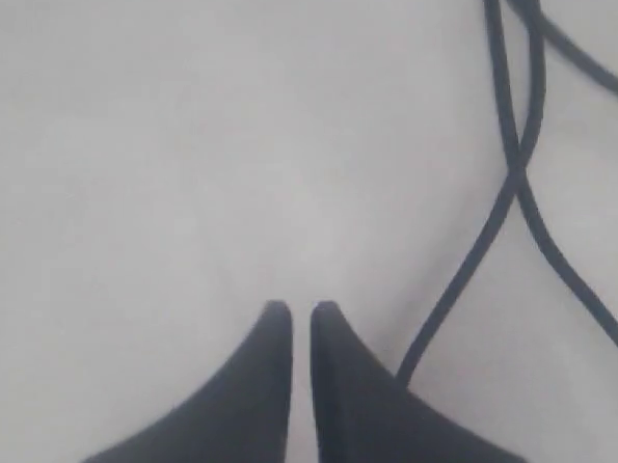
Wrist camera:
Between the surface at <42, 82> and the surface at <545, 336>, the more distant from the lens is the surface at <42, 82>.
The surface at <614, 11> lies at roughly 243 mm from the camera.
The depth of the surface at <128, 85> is 289 mm.
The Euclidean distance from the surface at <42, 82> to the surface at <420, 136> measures 221 mm.
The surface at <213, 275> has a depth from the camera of 267 mm.
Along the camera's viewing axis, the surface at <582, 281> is 232 mm out.
